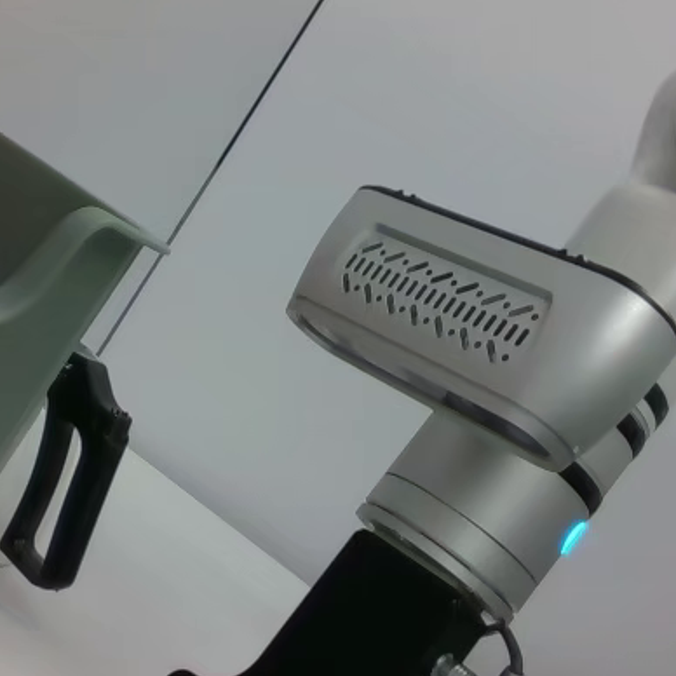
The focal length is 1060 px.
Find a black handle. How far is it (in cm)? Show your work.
Position in the image: (81, 398)
Edges: (34, 585), (104, 366)
Span in pixels = √((104 − 34)² + (585 − 366)²) = 230 px
Actual span ≈ 10.9 cm
Depth = focal length × actual span ÷ span in pixels = 1060 × 10.9 ÷ 230 = 50.2 cm
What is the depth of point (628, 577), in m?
0.818
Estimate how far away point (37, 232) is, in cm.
36.5
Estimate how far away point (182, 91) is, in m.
0.787
